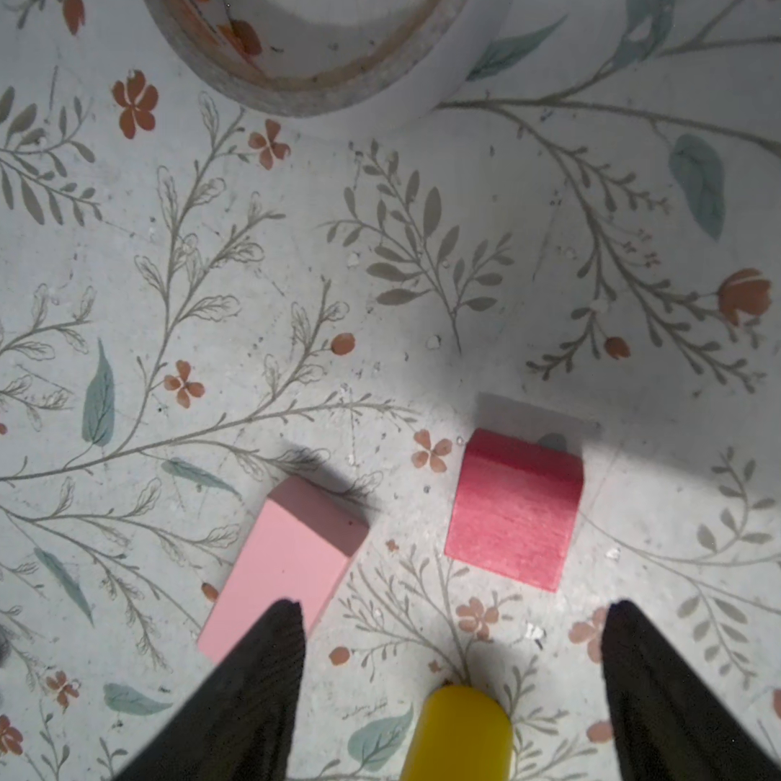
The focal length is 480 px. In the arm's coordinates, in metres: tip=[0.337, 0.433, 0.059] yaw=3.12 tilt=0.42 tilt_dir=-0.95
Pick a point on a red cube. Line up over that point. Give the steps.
Red cube: at (519, 488)
Going straight down, the gripper lands at: (481, 543)
Gap right in the image ≈ 0.010 m
Gap up in the image ≈ 0.015 m
Image right, in the arm's axes = (cos(yaw), sin(yaw)) = (cos(3.12), sin(3.12)) = (-1.000, 0.022)
Image up, in the arm's axes = (-sin(yaw), cos(yaw)) = (-0.022, -1.000)
Move = gap right × image right + gap up × image up = 0.010 × (-1.000, 0.022) + 0.015 × (-0.022, -1.000) = (-0.010, -0.015) m
New position = tip + move = (0.337, 0.433) + (-0.010, -0.015) = (0.327, 0.418) m
Length of the move = √((-0.010)² + (-0.015)²) = 0.018 m
Lined up before the move (within 0.02 m)? 0.018 < 0.02, so yes
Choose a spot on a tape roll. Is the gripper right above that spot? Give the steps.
Tape roll: at (361, 95)
Going straight down, the gripper lands at: (481, 543)
Gap right in the image ≈ -0.024 m
Gap up in the image ≈ 0.100 m
Image right, in the arm's axes = (cos(yaw), sin(yaw)) = (cos(3.12), sin(3.12)) = (-1.000, 0.022)
Image up, in the arm's axes = (-sin(yaw), cos(yaw)) = (-0.022, -1.000)
Move = gap right × image right + gap up × image up = -0.024 × (-1.000, 0.022) + 0.100 × (-0.022, -1.000) = (0.022, -0.101) m
New position = tip + move = (0.337, 0.433) + (0.022, -0.101) = (0.359, 0.332) m
Length of the move = √(0.022² + (-0.101)²) = 0.103 m
Lined up (within 0.02 m)? 0.103 ≥ 0.02, so no
